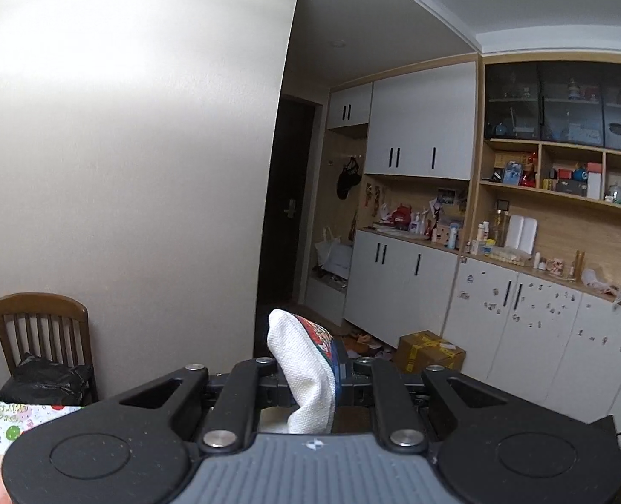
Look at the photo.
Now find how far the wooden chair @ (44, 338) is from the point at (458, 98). Approx. 2.60 meters
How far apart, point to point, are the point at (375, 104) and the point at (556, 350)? Approx. 2.25 meters
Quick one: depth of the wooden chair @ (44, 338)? Approx. 0.89 meters
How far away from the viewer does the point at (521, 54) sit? Approx. 1.41 meters
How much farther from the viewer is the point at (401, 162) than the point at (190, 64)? Approx. 1.21 meters
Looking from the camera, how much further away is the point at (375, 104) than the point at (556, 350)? Approx. 1.20 meters
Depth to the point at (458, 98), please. Approx. 1.79 meters
